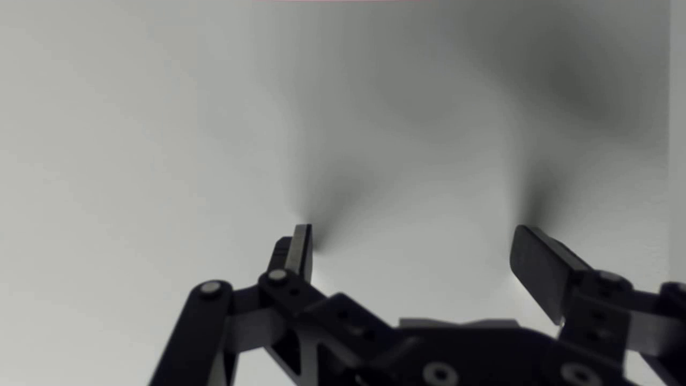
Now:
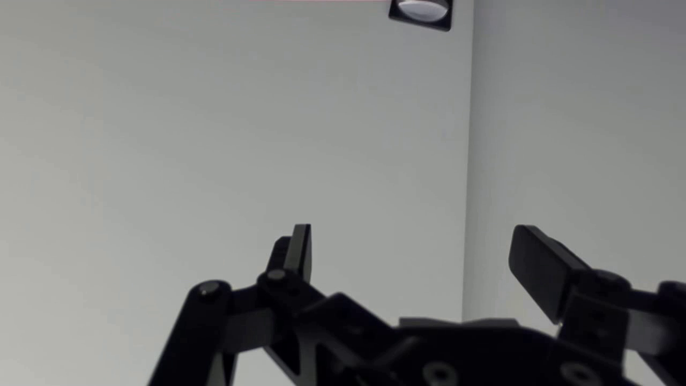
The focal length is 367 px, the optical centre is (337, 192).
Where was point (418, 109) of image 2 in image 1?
out of view
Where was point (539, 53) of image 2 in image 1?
out of view
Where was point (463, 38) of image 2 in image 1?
out of view
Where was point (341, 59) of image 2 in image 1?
out of view
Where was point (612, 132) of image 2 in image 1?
out of view
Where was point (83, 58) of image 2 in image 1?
out of view
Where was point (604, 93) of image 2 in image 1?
out of view
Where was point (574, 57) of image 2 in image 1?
out of view
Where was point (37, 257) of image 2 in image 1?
out of view
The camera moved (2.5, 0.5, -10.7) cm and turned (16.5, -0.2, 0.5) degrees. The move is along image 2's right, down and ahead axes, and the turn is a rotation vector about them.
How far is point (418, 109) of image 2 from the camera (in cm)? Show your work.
Match in image 1: out of view, so can't triangulate
Depth ≈ 54.6 cm
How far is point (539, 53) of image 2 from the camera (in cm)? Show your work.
Match in image 1: out of view, so can't triangulate
Depth ≈ 58.4 cm
